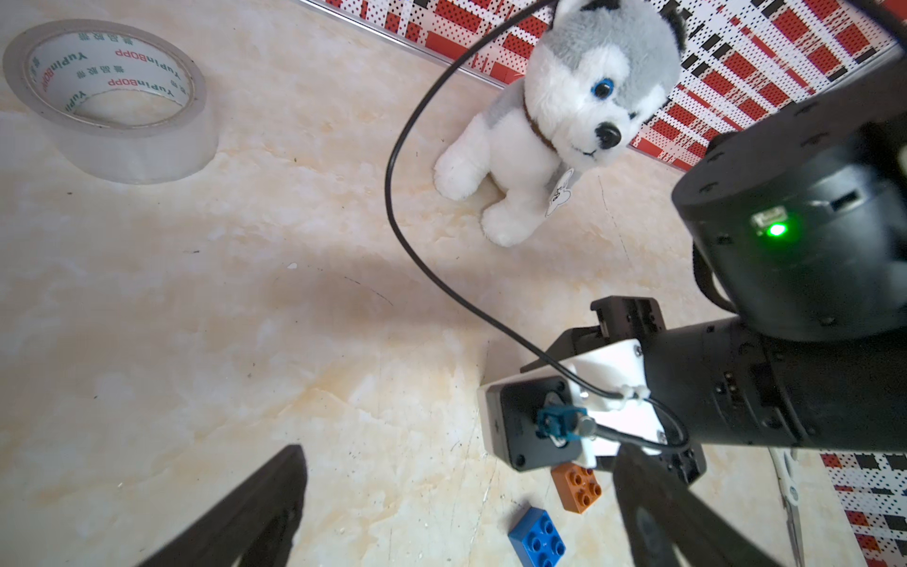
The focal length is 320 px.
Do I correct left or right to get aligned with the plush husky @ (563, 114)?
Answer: right
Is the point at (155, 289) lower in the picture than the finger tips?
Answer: no
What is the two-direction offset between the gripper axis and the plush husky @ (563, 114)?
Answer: right 8.3 centimeters, then up 8.4 centimeters
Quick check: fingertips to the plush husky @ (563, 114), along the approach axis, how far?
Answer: about 21.6 centimeters
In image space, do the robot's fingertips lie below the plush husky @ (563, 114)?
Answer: yes
